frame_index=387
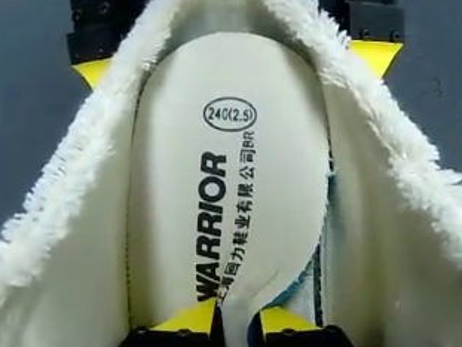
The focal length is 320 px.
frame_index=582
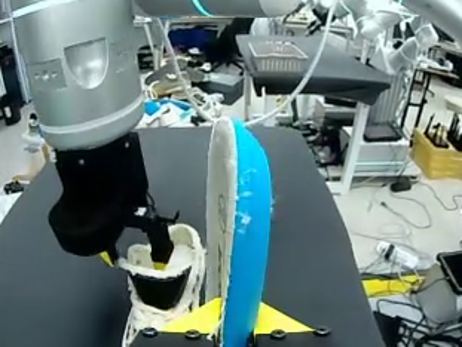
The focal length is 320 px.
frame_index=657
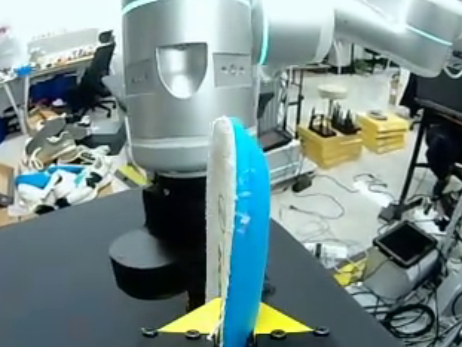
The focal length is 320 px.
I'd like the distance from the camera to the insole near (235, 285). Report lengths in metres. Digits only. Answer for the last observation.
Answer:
0.086
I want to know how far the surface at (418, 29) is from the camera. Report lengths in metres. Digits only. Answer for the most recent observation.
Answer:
0.462
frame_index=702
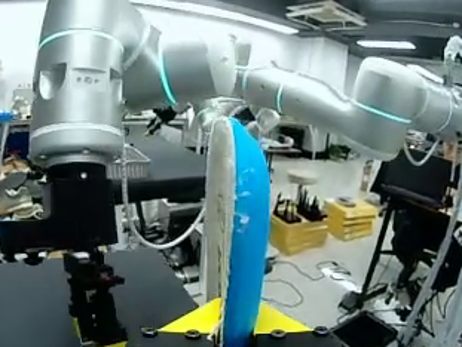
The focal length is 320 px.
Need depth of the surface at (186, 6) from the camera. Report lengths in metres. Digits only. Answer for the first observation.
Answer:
0.091
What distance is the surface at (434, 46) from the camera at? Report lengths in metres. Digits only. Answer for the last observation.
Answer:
4.628
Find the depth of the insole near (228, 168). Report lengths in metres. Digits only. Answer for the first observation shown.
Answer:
0.103
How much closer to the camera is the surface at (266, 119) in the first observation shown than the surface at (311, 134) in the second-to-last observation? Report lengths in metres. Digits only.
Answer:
2.284
